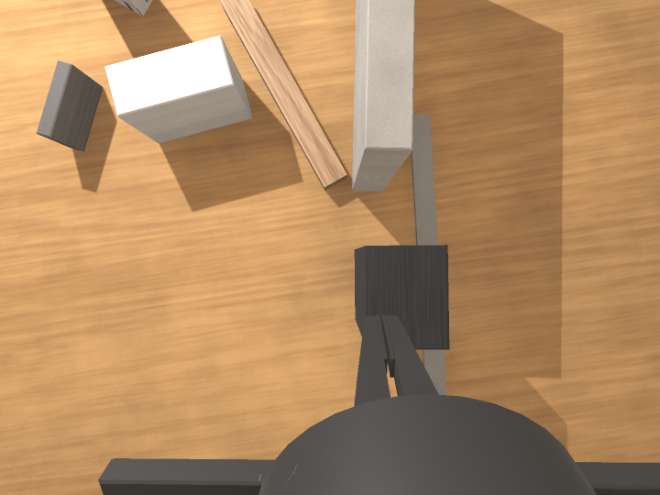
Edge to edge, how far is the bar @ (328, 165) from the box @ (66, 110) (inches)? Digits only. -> 4
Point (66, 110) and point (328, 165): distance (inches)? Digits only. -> 7
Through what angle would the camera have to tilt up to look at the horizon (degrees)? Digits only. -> 88
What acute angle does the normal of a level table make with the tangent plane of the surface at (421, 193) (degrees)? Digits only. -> 90
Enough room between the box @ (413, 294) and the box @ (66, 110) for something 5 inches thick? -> Yes.
